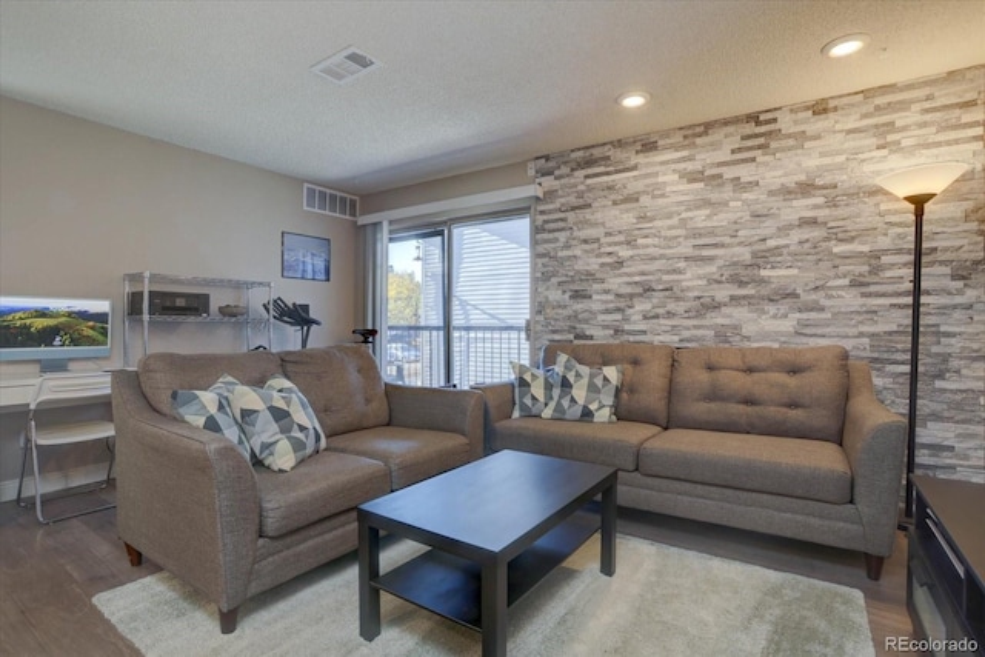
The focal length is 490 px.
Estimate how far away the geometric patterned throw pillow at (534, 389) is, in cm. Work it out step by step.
Edge pixels: (520, 362), (520, 417)
True size ≈ 34.1 cm
Apparent size = 417 - 362 = 55 px
Distance = focal length × true size / apparent size = 490 × 34.1 / 55 = 303.8 cm
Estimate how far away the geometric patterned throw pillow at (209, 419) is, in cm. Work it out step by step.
Edge pixels: (171, 401), (252, 452)
True size ≈ 37.8 cm
Apparent size = √((252 - 171)² + (452 - 401)²) = 96 px
Distance = focal length × true size / apparent size = 490 × 37.8 / 96 = 192.9 cm
